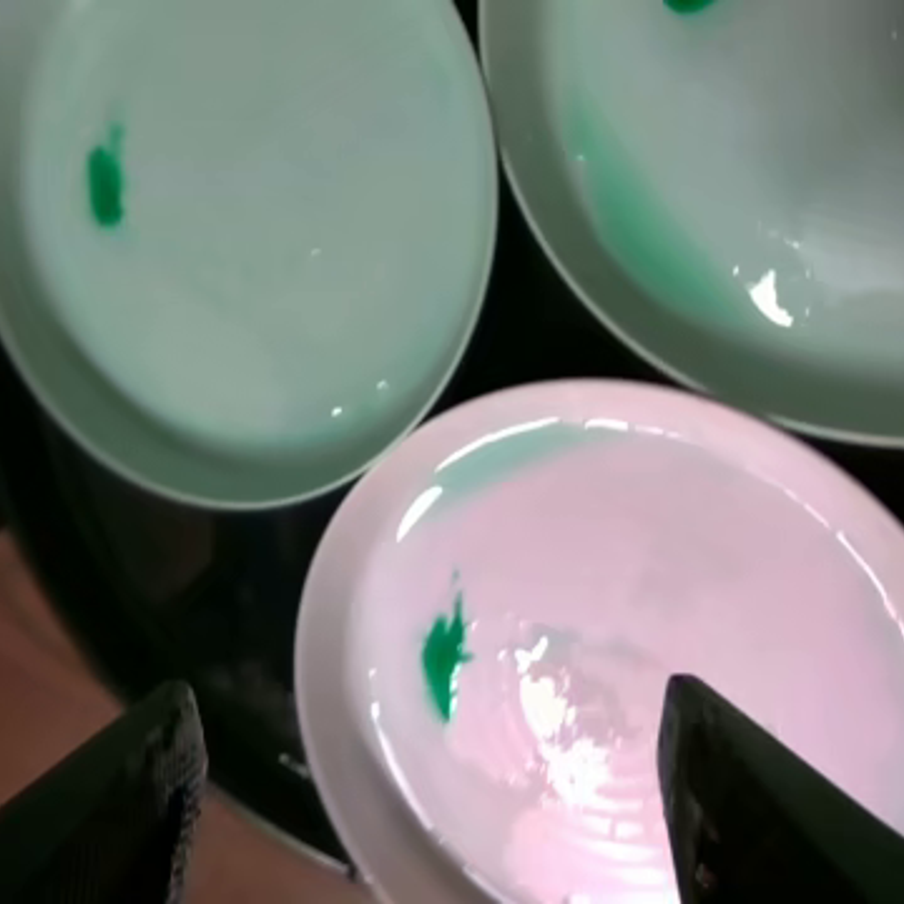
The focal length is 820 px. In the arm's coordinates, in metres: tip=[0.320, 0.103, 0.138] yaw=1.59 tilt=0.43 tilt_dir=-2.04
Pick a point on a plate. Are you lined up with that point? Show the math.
Plate: at (598, 541)
Going straight down, the gripper lands at: (609, 474)
Gap right in the image ≈ -0.002 m
Gap up in the image ≈ -0.021 m
Image right, in the arm's axes = (cos(yaw), sin(yaw)) = (cos(1.59), sin(1.59)) = (-0.019, 1.000)
Image up, in the arm's axes = (-sin(yaw), cos(yaw)) = (-1.000, -0.019)
Move = gap right × image right + gap up × image up = -0.002 × (-0.019, 1.000) + (-0.021) × (-1.000, -0.019) = (0.021, -0.002) m
Goal = tip + move = (0.320, 0.103) + (0.021, -0.002) = (0.341, 0.101) m
Distance to move = √(0.021² + (-0.002)²) = 0.021 m
Lined up (within 0.02 m)? 0.021 ≥ 0.02, so no
